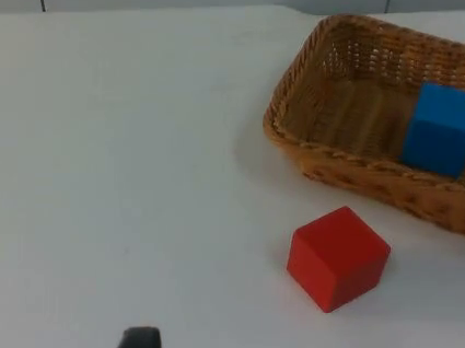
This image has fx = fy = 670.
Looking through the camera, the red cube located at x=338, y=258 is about 46.4 cm away.
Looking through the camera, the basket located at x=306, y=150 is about 52.6 cm away.
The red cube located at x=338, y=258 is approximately 6.6 cm in width.
